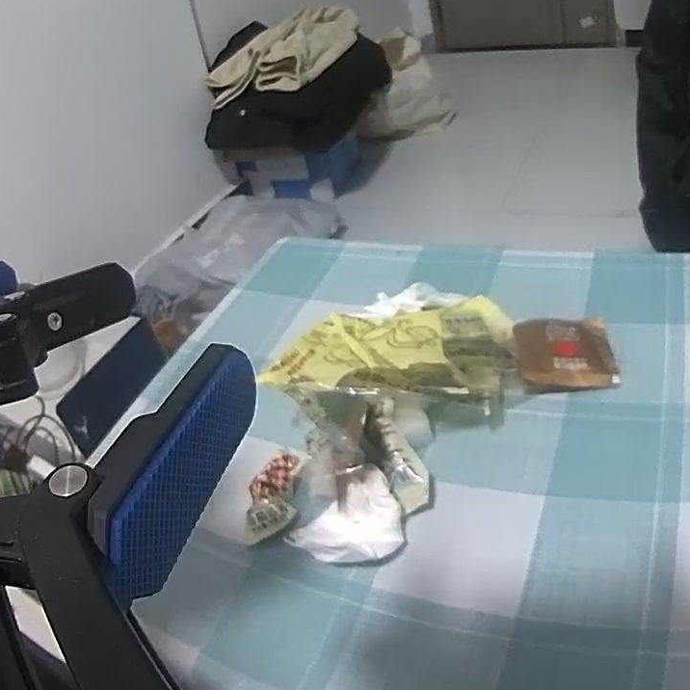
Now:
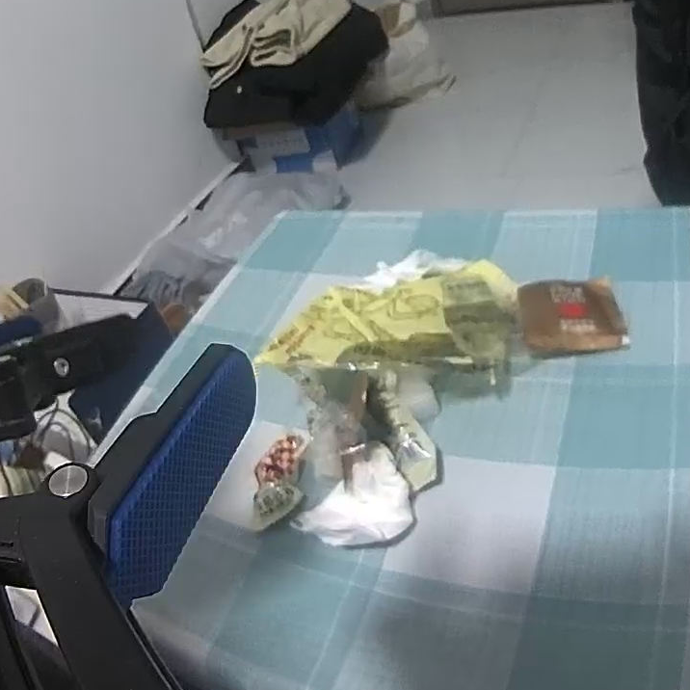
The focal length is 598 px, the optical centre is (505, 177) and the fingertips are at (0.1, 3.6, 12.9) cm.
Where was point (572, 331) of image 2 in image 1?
[566, 369]
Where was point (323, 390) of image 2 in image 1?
[323, 412]
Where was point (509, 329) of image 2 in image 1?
[504, 363]
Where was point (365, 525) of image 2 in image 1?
[358, 544]
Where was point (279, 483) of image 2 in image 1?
[274, 500]
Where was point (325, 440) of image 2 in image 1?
[322, 460]
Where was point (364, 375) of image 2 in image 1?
[363, 400]
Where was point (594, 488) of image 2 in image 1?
[581, 517]
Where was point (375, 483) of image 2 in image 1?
[368, 504]
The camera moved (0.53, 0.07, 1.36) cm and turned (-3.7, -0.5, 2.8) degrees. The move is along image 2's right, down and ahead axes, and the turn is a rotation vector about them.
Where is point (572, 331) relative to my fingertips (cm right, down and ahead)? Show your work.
Same point in image 1: (566, 369)
Lens distortion: small
With the camera's turn undone = (566, 369) rotated by (3.7, 0.5, -2.8) degrees = (578, 324)
Parallax in y = 324 - 331 = -7 px, too small to triangulate
Depth ~ 34.4 cm
Right of the camera ~ 4.0 cm
Down from the camera ~ 9.1 cm
Offset = (right, down, depth) - fingertips = (4.0, 9.1, 34.4) - (0.1, 3.6, 12.9) = (3.9, 5.5, 21.5) cm
Is that point where the fingertips would close? no
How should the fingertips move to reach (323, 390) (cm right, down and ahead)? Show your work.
Same point in image 1: (323, 412)
Lens distortion: large, but it mostly cancels out here
With the camera's turn undone = (323, 412) rotated by (3.7, 0.5, -2.8) degrees = (343, 376)
Parallax in x = 343 - 323 = 20 px
Pixels from centre = 343 - 505 = -162 px
Depth = (focal length * move right - pixels from centre * move ahead) / parallax = (598 * 0.53 - (-162) * 1.36) / 20 = (316.94 - (-220.32)) / 20 = 537.26 / 20 = 26.9 cm
Right of the camera ~ -8.9 cm
Down from the camera ~ 10.4 cm
Offset = (right, down, depth) - fingertips = (-8.9, 10.4, 26.9) - (0.1, 3.6, 12.9) = (-9.0, 6.8, 14.0) cm
Is that point where the fingertips would close? no
